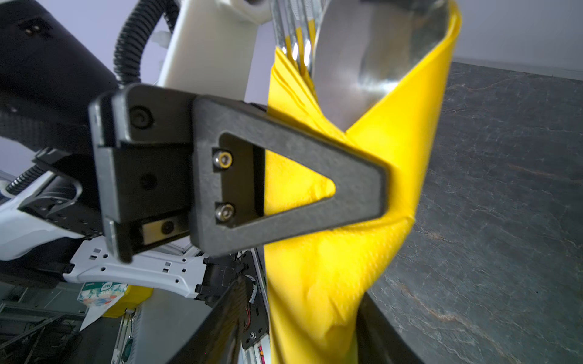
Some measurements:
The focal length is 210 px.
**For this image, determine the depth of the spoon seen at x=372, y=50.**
~5.9 centimeters

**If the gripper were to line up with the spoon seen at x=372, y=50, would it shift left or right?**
Right

